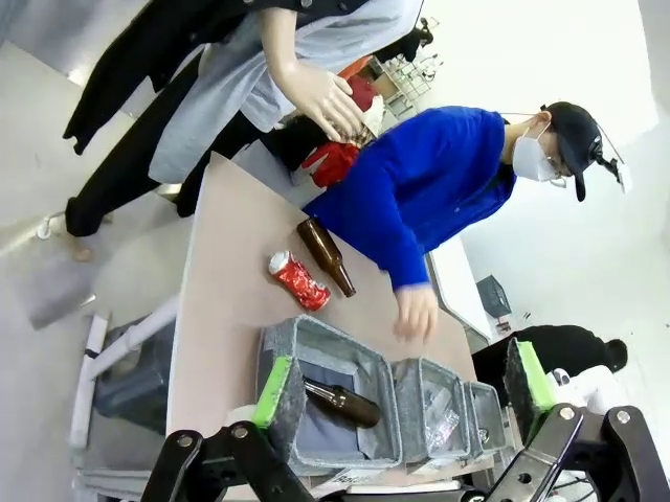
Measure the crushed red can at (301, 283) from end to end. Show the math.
True size ~ 12.7 cm
Endpoints: (273, 255), (323, 305)
Apparent size = sqrt((323 - 273)**2 + (305 - 255)**2) = 71 px
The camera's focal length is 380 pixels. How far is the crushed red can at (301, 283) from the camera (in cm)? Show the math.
Distance = focal length * true size / apparent size = 380 * 12.7 / 71 = 68.0 cm
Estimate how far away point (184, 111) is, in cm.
64.6
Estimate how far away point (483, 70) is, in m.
3.242
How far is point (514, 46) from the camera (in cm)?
300.0
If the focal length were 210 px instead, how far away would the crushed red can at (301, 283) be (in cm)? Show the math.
Distance = focal length * true size / apparent size = 210 * 12.7 / 71 = 37.6 cm
